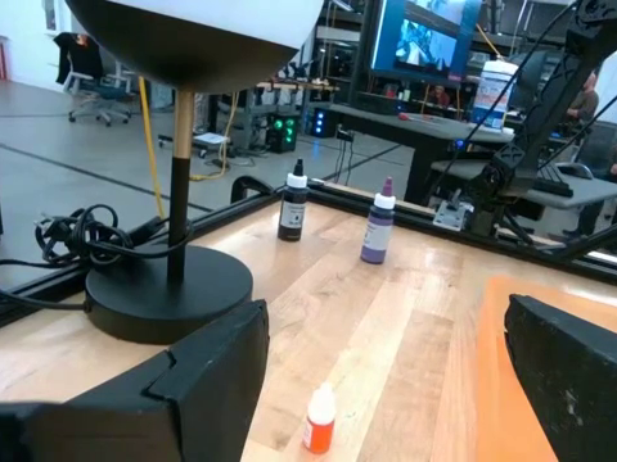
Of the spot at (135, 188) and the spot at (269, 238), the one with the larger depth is the spot at (135, 188).
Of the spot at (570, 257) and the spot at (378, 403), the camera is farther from the spot at (570, 257).
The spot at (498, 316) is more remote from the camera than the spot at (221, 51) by 16.2 cm.
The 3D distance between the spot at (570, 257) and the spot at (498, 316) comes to 32.6 cm.
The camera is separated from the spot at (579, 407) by 7.3 cm.
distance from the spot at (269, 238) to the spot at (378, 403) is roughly 33.2 cm
